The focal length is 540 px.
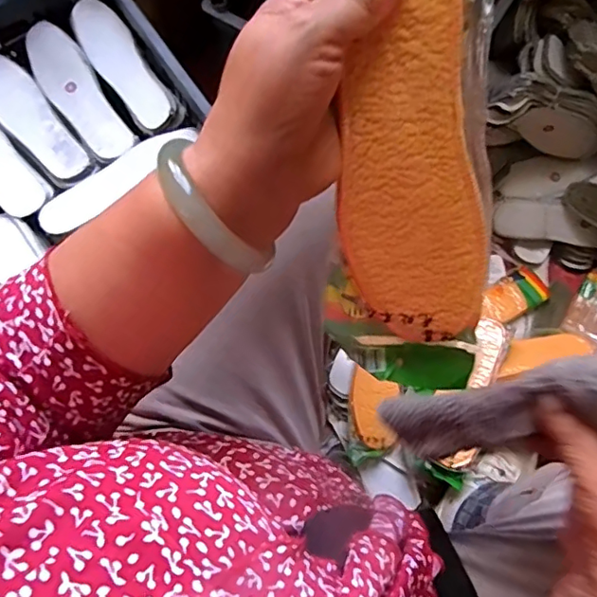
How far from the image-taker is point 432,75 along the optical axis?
244 mm

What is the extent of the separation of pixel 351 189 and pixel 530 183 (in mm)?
682

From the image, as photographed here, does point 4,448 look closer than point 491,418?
Yes

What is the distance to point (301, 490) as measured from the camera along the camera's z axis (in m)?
0.317

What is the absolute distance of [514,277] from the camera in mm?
839

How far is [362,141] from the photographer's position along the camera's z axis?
26.2 cm

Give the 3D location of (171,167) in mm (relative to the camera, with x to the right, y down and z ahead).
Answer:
(-58, -60, 250)

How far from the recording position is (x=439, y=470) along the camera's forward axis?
0.704 metres

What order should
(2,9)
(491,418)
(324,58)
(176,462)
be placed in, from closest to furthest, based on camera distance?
(324,58), (176,462), (491,418), (2,9)

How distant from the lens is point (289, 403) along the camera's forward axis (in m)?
0.444

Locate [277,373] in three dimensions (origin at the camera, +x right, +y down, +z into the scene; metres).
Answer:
(-0.017, 0.060, 0.434)

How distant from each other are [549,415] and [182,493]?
20.6 centimetres

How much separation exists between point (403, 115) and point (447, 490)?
24.61 inches

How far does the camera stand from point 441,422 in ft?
1.229

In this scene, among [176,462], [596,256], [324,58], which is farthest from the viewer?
[596,256]

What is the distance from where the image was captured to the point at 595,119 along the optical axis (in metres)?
0.797

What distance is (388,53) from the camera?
0.245 meters

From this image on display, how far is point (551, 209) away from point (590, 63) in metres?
0.209

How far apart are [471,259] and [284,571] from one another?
6.85 inches

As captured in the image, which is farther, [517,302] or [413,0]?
[517,302]

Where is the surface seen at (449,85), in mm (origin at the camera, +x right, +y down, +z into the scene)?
(68, -95, 244)

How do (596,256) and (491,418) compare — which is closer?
(491,418)

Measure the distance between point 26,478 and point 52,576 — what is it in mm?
53
